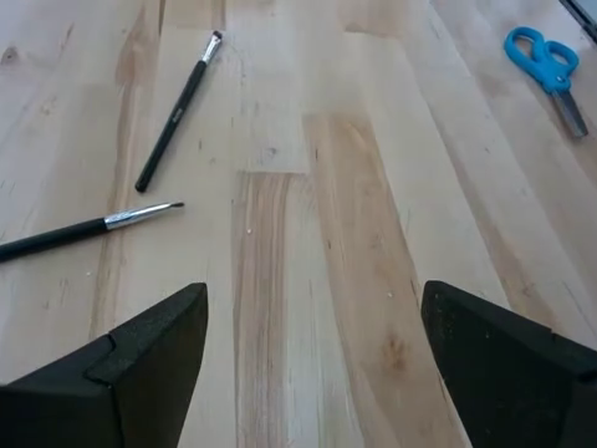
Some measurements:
Operator check: the blue scissors left or right of TCP?
Right

How far is the blue scissors beyond where the jaws currently end, along the gripper axis, in cm?
21.5 centimeters

How far above or below the gripper's pointing line is the blue scissors in the wrist camera image, in cm?
Up by 6.3 centimeters

